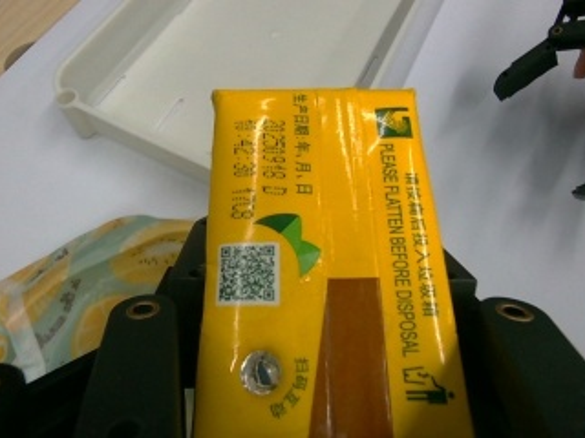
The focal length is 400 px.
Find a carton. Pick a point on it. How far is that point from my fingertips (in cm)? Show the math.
Where the fingertips would meet: pixel (302, 245), depth ≈ 11.4 cm
Carton: pixel (320, 247), depth ≈ 7.6 cm
Ahead = object depth - fingertip depth = 7.6 - 11.4 = -3.8 cm
Right of the fingertips ≈ 0.0 cm
Down from the fingertips ≈ -0.2 cm
Straight-line distance = √(ahead² + right² + down²) = √((-3.8)² + 0.0² + (-0.2)²) = 3.8 cm
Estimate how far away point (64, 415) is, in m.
0.065
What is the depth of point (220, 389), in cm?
6.8
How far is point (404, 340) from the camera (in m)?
0.070
